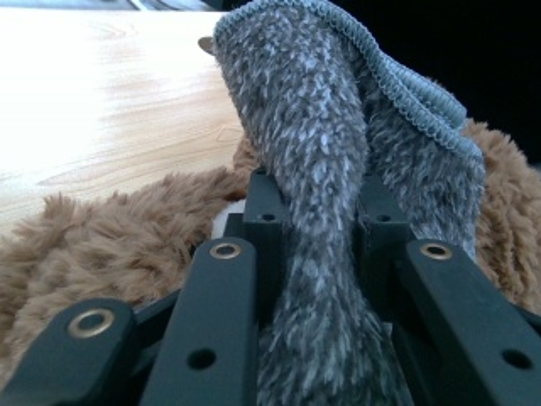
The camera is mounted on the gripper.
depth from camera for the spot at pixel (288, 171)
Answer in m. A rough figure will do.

0.09 metres

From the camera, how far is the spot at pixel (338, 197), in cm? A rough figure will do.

9 centimetres

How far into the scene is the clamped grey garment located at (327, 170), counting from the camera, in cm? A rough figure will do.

9 centimetres

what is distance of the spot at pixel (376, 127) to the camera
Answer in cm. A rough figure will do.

11 centimetres

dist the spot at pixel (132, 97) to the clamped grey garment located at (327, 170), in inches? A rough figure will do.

10 inches

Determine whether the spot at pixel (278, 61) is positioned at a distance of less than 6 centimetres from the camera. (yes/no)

no

